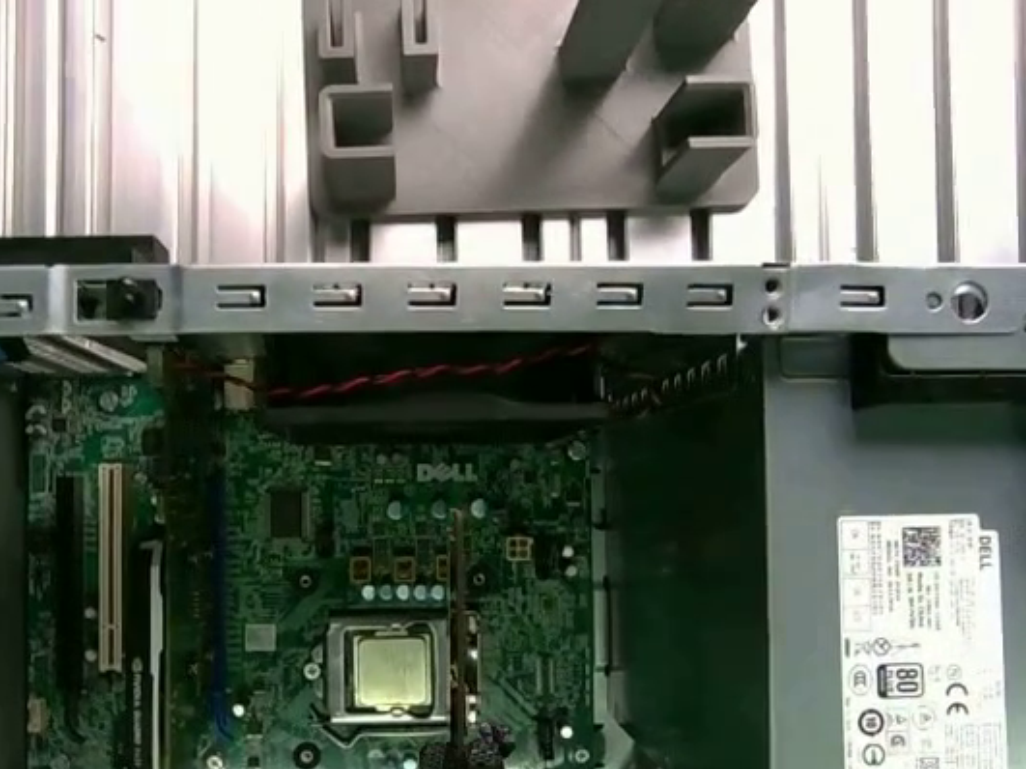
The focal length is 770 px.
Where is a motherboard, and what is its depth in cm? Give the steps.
Pixel: (246, 590)
Edges: (29, 648), (591, 626)
Apparent span = √((591 - 29)² + (648 - 626)²) = 562 px
Actual span ≈ 24.2 cm
Depth = focal length · actual span / apparent span = 770 · 24.2 / 562 = 33.2 cm
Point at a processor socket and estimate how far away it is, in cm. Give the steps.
Pixel: (387, 661)
Edges: (387, 615), (387, 725)
Apparent span = 725 - 615 = 110 px
Actual span ≈ 4.7 cm
Depth = focal length · actual span / apparent span = 770 · 4.7 / 110 = 32.9 cm
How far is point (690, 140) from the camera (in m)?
0.310
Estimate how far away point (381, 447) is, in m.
0.334
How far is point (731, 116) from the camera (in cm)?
31.7
